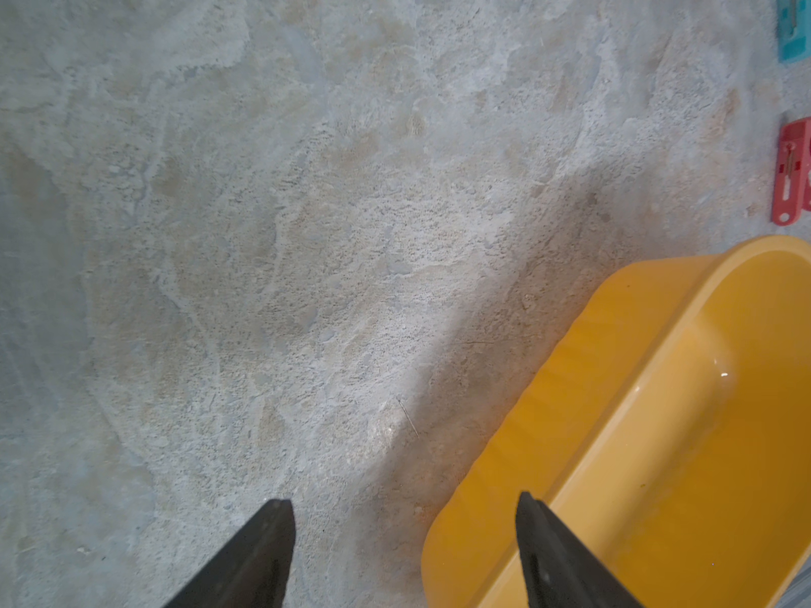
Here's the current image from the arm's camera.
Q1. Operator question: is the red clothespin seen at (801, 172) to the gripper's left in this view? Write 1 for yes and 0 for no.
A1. 0

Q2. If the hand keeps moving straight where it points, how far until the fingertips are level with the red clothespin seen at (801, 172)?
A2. Around 155 mm.

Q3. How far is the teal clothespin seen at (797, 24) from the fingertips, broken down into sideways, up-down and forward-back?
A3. Right by 217 mm, up by 138 mm, forward by 177 mm.

